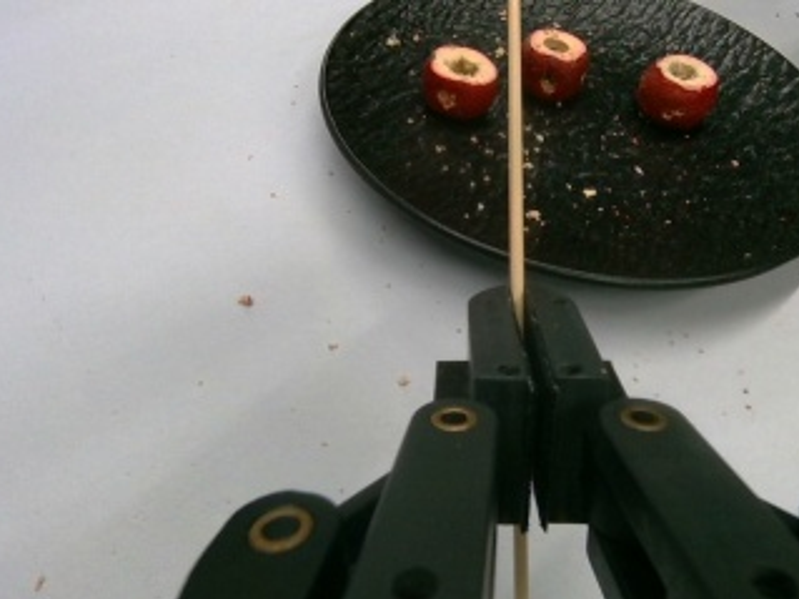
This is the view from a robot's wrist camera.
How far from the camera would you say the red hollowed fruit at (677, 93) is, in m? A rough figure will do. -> 0.22 metres.
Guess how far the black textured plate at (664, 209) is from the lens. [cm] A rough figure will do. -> 20 centimetres.
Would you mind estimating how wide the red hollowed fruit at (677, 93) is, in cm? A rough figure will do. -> 3 centimetres.
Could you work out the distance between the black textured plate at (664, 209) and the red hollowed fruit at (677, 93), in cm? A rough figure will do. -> 5 centimetres.
